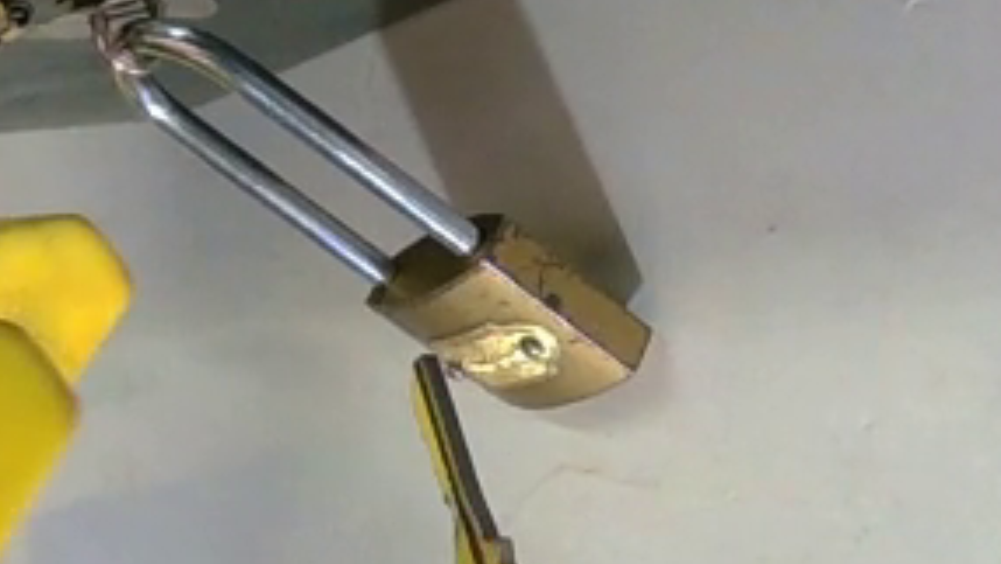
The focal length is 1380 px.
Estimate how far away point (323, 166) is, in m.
0.236
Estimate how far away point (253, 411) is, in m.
0.270
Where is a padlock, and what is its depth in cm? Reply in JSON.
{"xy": [495, 299], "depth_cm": 16.6}
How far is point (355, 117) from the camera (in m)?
0.227
